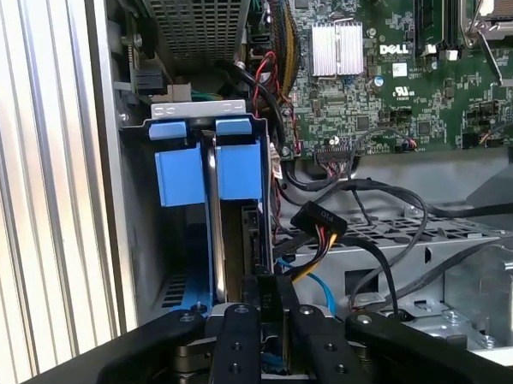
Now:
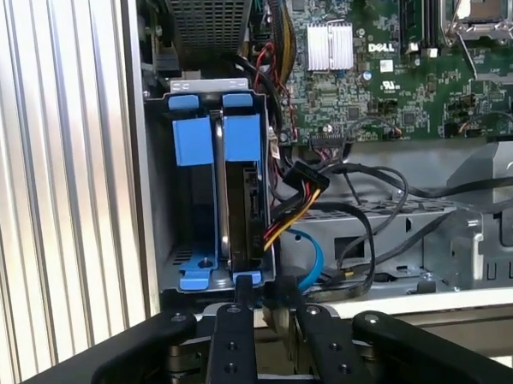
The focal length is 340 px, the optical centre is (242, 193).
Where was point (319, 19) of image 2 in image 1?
[324, 17]
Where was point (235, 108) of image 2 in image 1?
[231, 136]
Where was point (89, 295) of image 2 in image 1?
[75, 323]
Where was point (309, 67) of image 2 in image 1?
[314, 73]
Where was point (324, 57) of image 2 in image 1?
[330, 61]
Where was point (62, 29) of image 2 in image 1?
[37, 31]
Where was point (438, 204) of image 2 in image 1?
[458, 226]
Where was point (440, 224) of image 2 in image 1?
[466, 258]
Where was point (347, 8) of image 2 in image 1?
[356, 5]
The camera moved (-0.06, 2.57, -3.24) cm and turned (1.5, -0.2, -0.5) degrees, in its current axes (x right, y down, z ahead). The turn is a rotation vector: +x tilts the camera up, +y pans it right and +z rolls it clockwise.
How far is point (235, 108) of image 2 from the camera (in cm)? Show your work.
In image 1: (231, 136)
Lens distortion: small
With the camera's turn undone = (231, 136) rotated by (-1.5, 0.2, 0.5) degrees = (233, 145)
Disparity in y = 145 - 108 = 37 px
Pixels from centre = 145 - 193 = -48 px
Depth = (focal length * move down - pixels from centre * move ahead) / disparity = (340 * 2.57 - (-48) * (-3.24)) / 37 = (873.8 - 155.52) / 37 = 718.28 / 37 = 19.4 cm
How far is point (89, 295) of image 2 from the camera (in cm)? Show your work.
In image 1: (75, 323)
Lens distortion: small
With the camera's turn undone = (75, 323) rotated by (-1.5, 0.2, 0.5) degrees = (74, 332)
Disparity in y = 332 - 295 = 37 px
Pixels from centre = 332 - 193 = 139 px
Depth = (focal length * move down - pixels from centre * move ahead) / disparity = (340 * 2.57 - 139 * (-3.24)) / 37 = (873.8 - (-450.36)) / 37 = 1324.16 / 37 = 35.8 cm
